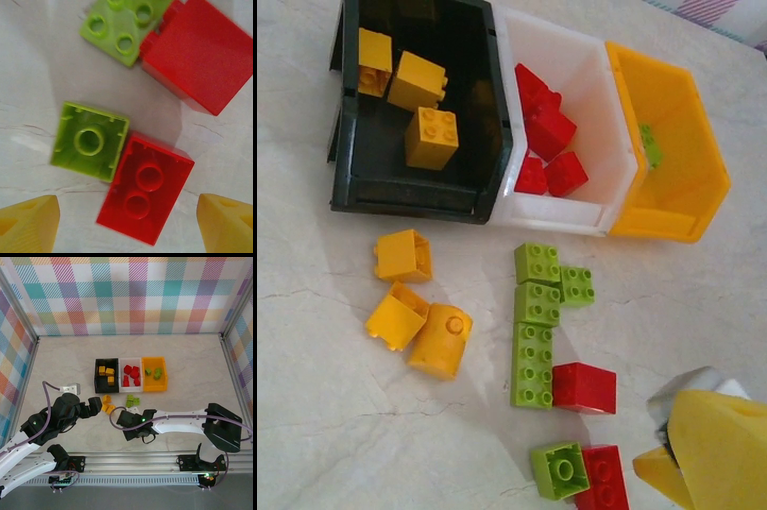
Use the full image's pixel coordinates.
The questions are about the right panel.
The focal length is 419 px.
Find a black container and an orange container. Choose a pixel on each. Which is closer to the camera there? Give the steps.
Black container: at (410, 196), depth ≈ 29.9 cm
Orange container: at (677, 117), depth ≈ 44.3 cm
Depths: 29.9 < 44.3
Closer: black container
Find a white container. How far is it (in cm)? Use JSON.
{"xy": [590, 96], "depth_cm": 39.1}
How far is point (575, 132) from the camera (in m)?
0.409
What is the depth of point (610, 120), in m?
0.367
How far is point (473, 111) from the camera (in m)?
0.341
